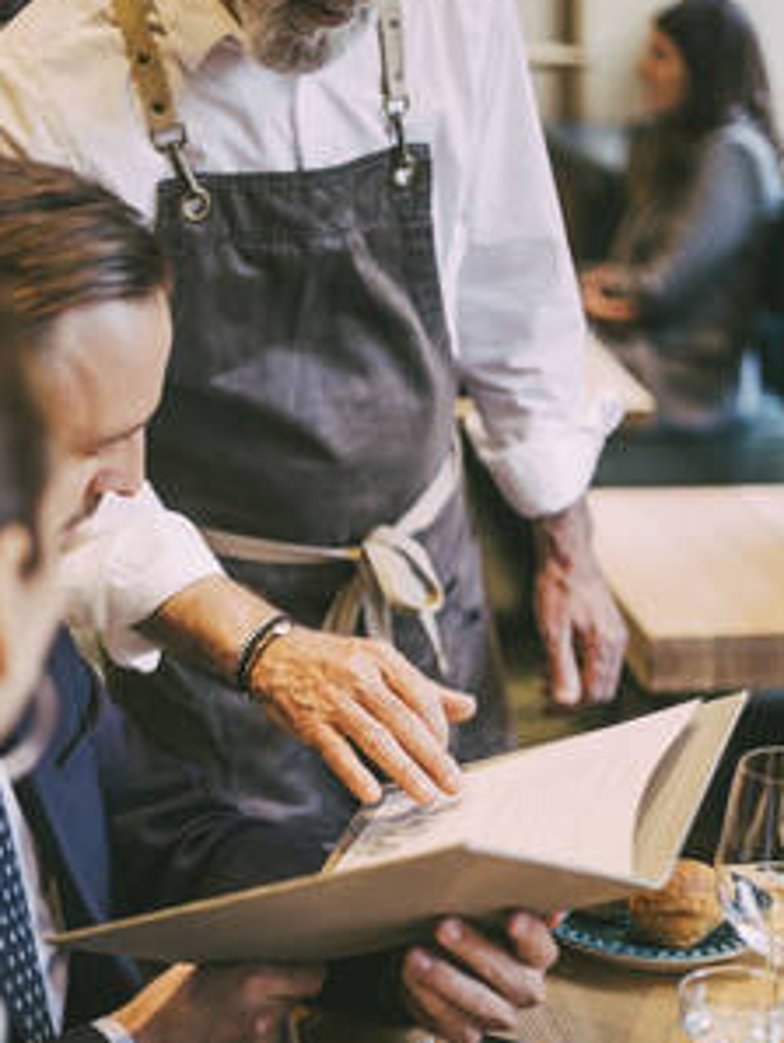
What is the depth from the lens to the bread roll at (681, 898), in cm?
144.7
